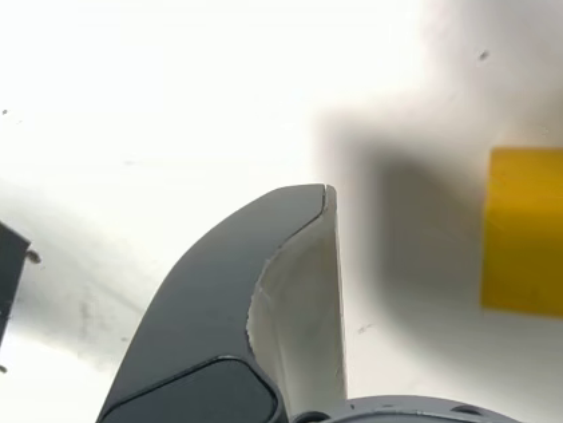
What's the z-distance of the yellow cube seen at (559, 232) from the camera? about 0.141 m
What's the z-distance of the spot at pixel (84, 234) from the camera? about 0.274 m
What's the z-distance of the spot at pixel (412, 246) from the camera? about 0.208 m
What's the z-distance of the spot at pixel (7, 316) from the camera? about 0.342 m
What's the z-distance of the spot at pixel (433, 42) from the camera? about 0.165 m
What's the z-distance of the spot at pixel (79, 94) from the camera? about 0.227 m
